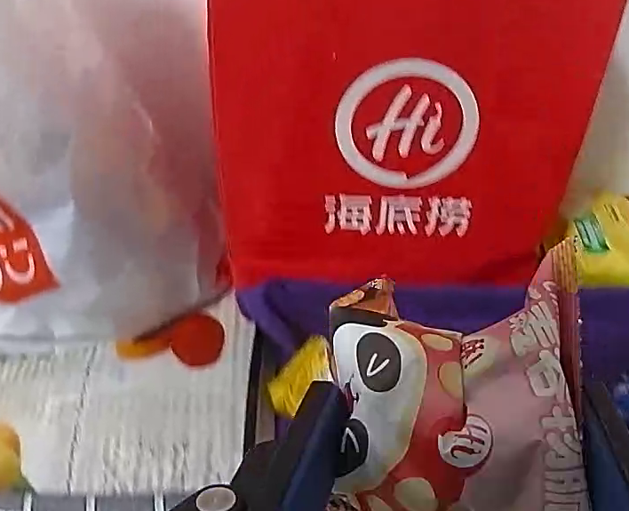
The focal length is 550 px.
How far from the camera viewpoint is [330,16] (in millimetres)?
264

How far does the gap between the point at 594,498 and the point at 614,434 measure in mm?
15

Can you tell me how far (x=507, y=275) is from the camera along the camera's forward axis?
0.38m

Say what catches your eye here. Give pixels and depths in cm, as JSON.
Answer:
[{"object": "panda snack", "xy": [448, 430], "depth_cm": 10.0}, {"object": "red bag", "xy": [412, 101], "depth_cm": 29.8}]

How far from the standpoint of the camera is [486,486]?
9.7cm

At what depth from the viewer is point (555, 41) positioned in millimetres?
265

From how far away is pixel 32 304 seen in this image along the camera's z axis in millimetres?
327

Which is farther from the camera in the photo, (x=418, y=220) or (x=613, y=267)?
(x=613, y=267)

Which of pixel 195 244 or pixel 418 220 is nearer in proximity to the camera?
pixel 418 220

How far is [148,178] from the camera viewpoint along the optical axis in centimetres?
33.7

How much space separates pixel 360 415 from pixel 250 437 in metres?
0.21

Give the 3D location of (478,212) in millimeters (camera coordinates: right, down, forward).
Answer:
(107, -28, 348)

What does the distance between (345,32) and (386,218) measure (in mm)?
128

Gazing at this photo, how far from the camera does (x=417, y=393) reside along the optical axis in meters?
0.10

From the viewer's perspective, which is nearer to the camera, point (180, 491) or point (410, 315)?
point (180, 491)

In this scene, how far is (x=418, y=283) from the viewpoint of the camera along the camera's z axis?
1.261 ft

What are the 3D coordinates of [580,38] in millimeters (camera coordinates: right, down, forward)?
(142, -123, 261)

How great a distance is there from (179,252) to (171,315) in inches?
2.02
